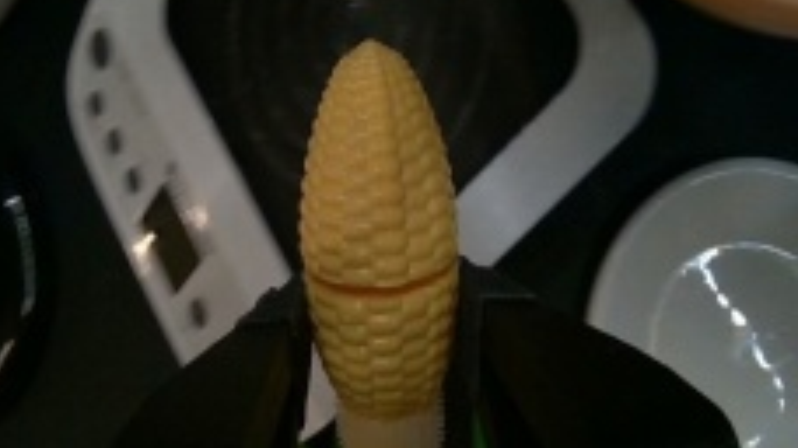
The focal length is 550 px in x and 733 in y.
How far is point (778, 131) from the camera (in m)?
0.196
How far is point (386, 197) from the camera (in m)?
0.115
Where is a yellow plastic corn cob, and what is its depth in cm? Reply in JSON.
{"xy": [372, 229], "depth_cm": 11.5}
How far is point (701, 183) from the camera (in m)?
0.194
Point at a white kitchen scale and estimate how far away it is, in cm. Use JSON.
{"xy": [498, 5], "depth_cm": 21.8}
